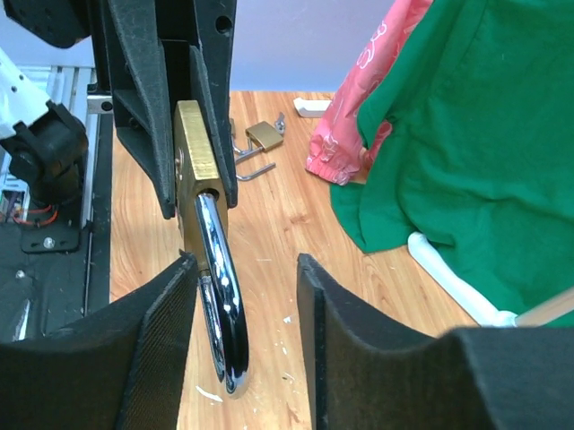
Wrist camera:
- Given the spot at (532, 294) and the spot at (532, 148), return the one farther from the camera.
- The spot at (532, 294) is further.
- Depth of the spot at (544, 219) from the viewer?
- About 52.2 centimeters.
- Is the spot at (552, 110) nearer to the point the photo was taken from than the spot at (460, 152)?
- yes
- Out of the spot at (394, 119) and the spot at (373, 242), which is closer in?
- The spot at (394, 119) is nearer the lens.
